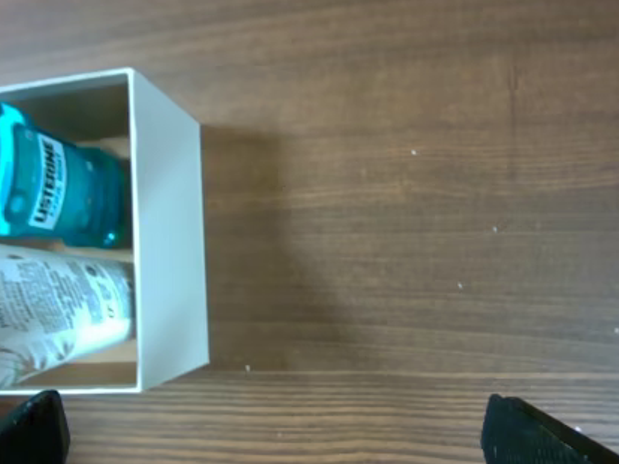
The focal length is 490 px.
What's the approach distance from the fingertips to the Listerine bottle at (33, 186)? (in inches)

~7.8 inches

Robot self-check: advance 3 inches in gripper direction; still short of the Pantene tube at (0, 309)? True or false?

true

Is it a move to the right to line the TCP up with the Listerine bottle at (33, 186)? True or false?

false

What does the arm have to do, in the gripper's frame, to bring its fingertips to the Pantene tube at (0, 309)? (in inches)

4.8 inches to the left / 1.6 inches down / 4.0 inches forward

